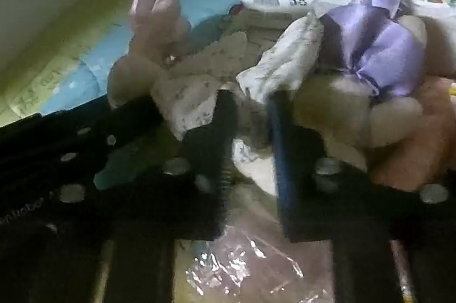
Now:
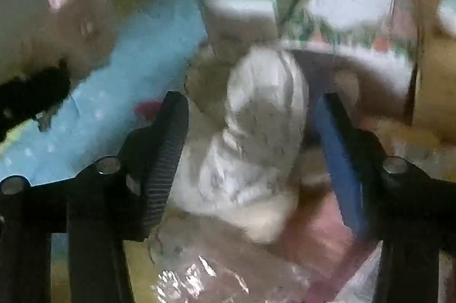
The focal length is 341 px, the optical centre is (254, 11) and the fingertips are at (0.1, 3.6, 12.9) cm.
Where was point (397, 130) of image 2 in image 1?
[453, 88]
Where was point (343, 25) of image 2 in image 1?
out of view
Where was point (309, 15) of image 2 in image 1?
out of view
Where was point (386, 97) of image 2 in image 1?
[443, 49]
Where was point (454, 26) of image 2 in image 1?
out of view
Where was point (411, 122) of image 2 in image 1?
out of view
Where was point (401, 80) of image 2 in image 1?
out of view
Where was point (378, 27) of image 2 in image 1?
out of view
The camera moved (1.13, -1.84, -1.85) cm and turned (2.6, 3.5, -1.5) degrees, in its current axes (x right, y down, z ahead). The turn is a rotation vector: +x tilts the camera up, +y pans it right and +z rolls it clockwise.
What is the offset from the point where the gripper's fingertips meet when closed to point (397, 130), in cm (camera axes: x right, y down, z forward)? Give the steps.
Match in image 1: (453, 88)
Lens distortion: too large to triangulate
Depth by eye ~ 16.4 cm
Right of the camera ~ 7.7 cm
Down from the camera ~ 6.4 cm
From the fingertips = (right, down, depth) - fingertips = (7.7, 6.4, 16.4) - (0.1, 3.6, 12.9) = (7.6, 2.8, 3.5) cm
Would closing now pinch that exact spot? no
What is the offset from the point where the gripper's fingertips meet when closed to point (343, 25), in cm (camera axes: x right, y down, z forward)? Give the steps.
Match in image 1: out of view, so can't triangulate
Depth by eye ~ 19.6 cm
Right of the camera = (x - centre x) * depth / focal length = (343 - 254) * 19.6 / 341 = 5.1 cm
Down from the camera = (y - centre y) * depth / focal length = (25 - 11) * 19.6 / 341 = 0.8 cm
From the fingertips = (right, down, depth) - fingertips = (5.1, 0.8, 19.6) - (0.1, 3.6, 12.9) = (5.0, -2.8, 6.7) cm
Would closing now pinch that exact spot? no
